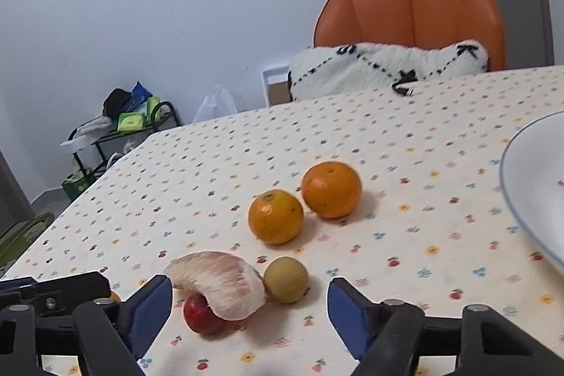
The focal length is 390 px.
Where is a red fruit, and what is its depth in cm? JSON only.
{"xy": [201, 320], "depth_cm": 20.8}
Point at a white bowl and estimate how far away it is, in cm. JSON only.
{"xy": [538, 150], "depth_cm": 21.6}
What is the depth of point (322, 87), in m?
0.857
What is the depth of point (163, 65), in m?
1.907
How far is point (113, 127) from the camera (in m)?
2.002
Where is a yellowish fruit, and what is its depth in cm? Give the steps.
Pixel: (285, 277)
Edges: (276, 259), (296, 300)
Size in the image = sqrt((296 - 276)^2 + (300 - 259)^2) = 46 px
Actual size ≈ 2.7 cm
Distance = focal length * actual size / size in the image = 390 * 2.7 / 46 = 22.9 cm
